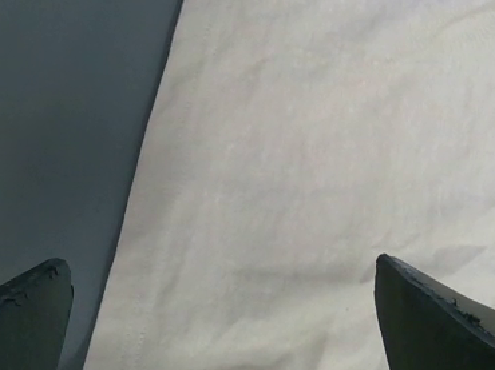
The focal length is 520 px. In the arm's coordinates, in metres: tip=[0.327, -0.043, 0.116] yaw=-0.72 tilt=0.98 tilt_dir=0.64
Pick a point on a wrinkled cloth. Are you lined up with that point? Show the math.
Wrinkled cloth: at (402, 75)
Spot straight below the gripper: (161, 261)
Gap right in the picture ≈ 0.127 m
Gap up in the picture ≈ 0.096 m
Picture right, in the arm's axes = (cos(yaw), sin(yaw)) = (cos(-0.72), sin(-0.72)) = (0.752, -0.659)
Picture up, in the arm's axes = (-sin(yaw), cos(yaw)) = (0.659, 0.752)
Move = gap right * picture right + gap up * picture up = 0.127 * (0.752, -0.659) + 0.096 * (0.659, 0.752) = (0.159, -0.012) m
Goal = tip + move = (0.327, -0.043) + (0.159, -0.012) = (0.486, -0.055) m
Distance to move = sqrt(0.159^2 + (-0.012)^2) = 0.159 m
Lined up (within 0.02 m)? 0.159 >= 0.02, so no
